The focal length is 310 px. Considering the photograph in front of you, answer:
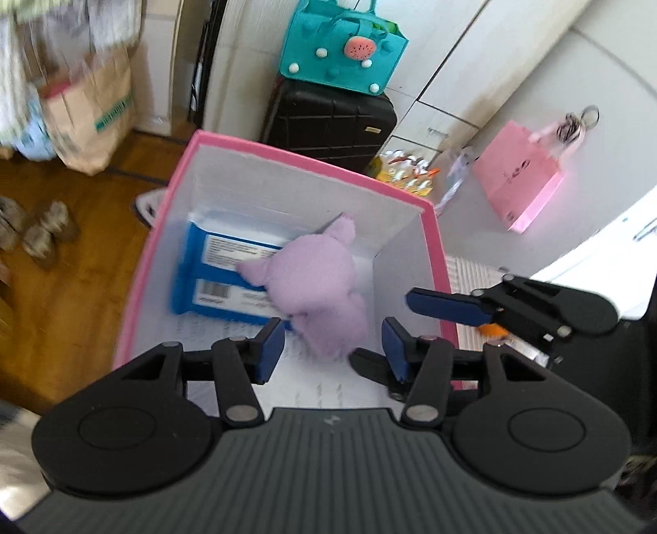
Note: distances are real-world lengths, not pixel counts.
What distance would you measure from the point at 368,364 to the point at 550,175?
2.796ft

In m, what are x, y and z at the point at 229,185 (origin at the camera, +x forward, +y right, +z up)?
(0.230, -0.079, 0.054)

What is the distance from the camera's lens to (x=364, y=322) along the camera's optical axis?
9.44 inches

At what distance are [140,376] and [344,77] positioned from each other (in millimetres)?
783

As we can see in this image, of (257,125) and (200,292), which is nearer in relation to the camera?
(200,292)

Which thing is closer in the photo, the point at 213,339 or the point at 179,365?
the point at 179,365

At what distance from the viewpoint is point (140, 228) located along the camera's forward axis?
849mm

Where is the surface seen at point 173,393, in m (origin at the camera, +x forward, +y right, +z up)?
(0.058, -0.035, -0.032)

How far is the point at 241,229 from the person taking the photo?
268 millimetres

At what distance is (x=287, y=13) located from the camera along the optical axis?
63.2cm

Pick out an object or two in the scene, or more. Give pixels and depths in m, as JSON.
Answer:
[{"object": "blue packet", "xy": [214, 267], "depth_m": 0.237}]

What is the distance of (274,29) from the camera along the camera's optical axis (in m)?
0.67

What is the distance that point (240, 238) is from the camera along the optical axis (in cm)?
26.2

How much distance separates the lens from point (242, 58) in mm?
741

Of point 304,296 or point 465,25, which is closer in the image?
point 304,296

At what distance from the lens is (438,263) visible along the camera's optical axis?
225mm

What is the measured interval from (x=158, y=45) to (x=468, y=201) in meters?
1.26

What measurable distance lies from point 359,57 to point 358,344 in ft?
2.15
